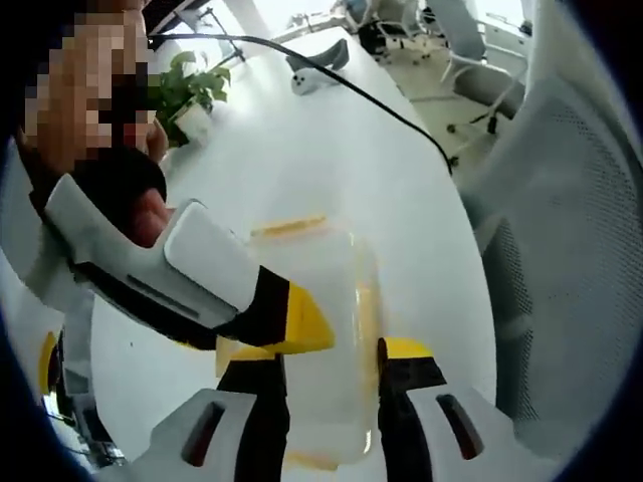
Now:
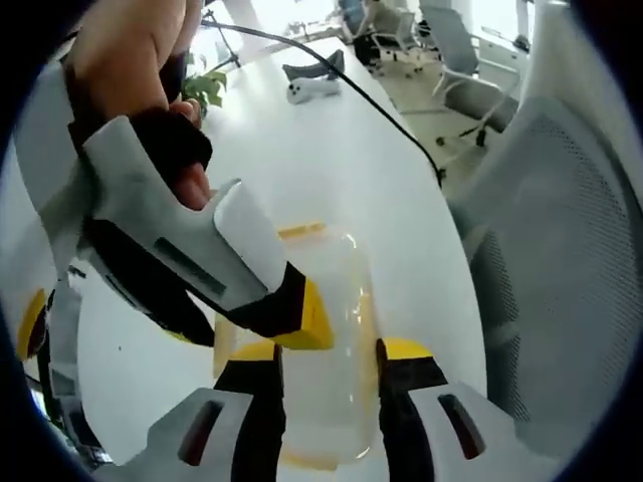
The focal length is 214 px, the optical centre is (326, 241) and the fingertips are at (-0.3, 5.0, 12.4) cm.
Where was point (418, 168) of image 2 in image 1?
[426, 159]
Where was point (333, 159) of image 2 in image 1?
[338, 149]
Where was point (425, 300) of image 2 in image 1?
[433, 296]
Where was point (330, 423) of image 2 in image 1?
[331, 422]
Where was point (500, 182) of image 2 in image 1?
[512, 170]
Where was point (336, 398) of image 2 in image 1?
[337, 397]
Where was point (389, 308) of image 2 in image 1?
[395, 305]
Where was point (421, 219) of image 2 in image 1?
[430, 210]
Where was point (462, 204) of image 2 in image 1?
[475, 192]
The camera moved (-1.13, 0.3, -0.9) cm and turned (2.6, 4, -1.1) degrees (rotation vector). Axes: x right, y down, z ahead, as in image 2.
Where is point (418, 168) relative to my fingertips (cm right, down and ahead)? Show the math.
In image 1: (426, 159)
Lens distortion: too large to triangulate
Estimated depth ≈ 25.6 cm
Right of the camera ≈ 12.3 cm
Down from the camera ≈ -9.9 cm
Offset = (right, down, depth) − fingertips = (12.3, -9.9, 25.6) − (-0.3, 5.0, 12.4) = (12.6, -14.9, 13.2) cm
Between the fingers? no
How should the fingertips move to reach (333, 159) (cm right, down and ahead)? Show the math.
In image 1: (338, 149)
Lens distortion: small
With the camera's turn undone = (338, 149) rotated by (-2.6, -4, 1.1) degrees = (325, 161)
Parallax in x = 325 − 333 = -8 px, too small to triangulate
Estimated depth ≈ 29.8 cm
Right of the camera ≈ 0.9 cm
Down from the camera ≈ -12.1 cm
Offset = (right, down, depth) − fingertips = (0.9, -12.1, 29.8) − (-0.3, 5.0, 12.4) = (1.2, -17.1, 17.4) cm
Between the fingers? no
